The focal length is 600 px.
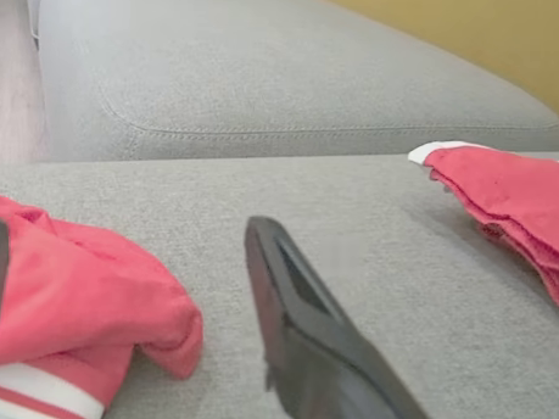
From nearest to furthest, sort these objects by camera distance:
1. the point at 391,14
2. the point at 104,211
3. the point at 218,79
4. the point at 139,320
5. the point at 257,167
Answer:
the point at 139,320
the point at 104,211
the point at 257,167
the point at 218,79
the point at 391,14

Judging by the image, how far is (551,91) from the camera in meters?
0.847

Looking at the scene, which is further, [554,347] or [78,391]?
[554,347]

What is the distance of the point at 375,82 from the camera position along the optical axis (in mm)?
702

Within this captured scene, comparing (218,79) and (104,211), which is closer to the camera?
(104,211)

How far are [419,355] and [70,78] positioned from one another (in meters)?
0.649

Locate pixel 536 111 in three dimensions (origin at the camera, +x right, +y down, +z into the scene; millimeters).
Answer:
(288, -114, 771)

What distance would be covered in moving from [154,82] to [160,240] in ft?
1.197

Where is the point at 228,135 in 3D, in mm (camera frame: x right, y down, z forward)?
(-49, -72, 584)

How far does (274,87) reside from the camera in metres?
0.646

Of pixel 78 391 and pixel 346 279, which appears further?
pixel 346 279

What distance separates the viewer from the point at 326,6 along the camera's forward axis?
3.586 ft

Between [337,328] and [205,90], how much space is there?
55.4 cm

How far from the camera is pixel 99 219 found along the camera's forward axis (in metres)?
0.307

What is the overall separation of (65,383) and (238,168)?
0.783 feet

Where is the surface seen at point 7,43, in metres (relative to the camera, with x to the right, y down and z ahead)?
(-0.914, -0.574, 1.881)

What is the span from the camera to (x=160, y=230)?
1.002ft

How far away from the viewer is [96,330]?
18.2 cm

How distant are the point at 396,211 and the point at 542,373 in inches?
5.06

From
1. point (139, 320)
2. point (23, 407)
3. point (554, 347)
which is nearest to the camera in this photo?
point (23, 407)

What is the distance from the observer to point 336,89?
669mm

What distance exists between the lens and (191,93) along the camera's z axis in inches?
23.94

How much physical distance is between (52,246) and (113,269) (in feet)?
0.077
